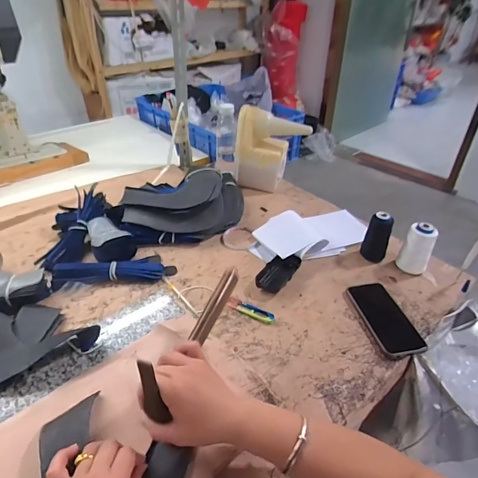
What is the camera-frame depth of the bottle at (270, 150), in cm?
94.0
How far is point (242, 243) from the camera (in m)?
0.795
